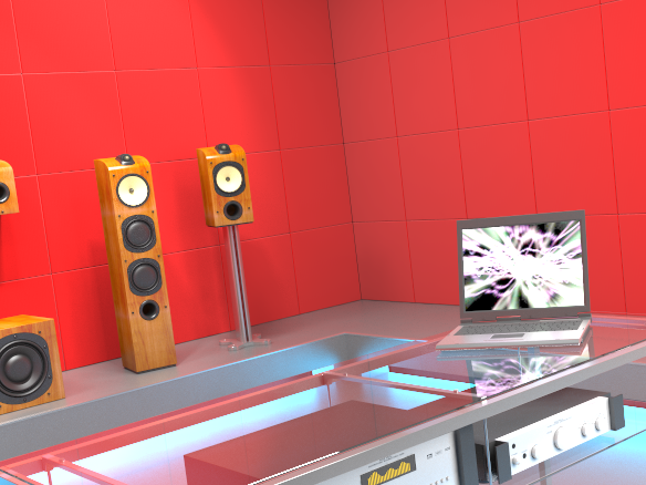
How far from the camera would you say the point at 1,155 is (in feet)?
16.0

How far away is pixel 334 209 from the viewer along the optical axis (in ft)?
20.2

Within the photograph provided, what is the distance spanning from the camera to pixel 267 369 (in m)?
4.87

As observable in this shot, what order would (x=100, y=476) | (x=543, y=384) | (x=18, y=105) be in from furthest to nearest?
(x=18, y=105) → (x=543, y=384) → (x=100, y=476)

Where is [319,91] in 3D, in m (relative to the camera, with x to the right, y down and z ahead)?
(-0.02, -0.93, 6.09)

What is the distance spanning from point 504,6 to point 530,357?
129 inches

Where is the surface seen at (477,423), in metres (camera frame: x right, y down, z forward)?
(0.34, 0.39, 2.11)

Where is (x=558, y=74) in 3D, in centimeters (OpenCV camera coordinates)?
(117, -83, 484)

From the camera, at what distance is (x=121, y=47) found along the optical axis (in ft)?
17.3

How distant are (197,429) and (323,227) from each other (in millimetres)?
4234

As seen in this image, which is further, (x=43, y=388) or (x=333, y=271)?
(x=333, y=271)

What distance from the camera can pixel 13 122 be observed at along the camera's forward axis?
491 cm

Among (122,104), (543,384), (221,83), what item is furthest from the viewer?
(221,83)

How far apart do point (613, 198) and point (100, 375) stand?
264cm

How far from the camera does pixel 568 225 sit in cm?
248

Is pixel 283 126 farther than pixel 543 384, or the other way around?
pixel 283 126

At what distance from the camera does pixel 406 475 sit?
70.7 inches

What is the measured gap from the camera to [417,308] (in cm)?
569

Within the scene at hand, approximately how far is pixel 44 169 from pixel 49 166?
0.09 feet

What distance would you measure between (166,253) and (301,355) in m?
1.00

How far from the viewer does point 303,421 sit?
1861 millimetres

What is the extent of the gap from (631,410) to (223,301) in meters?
3.53
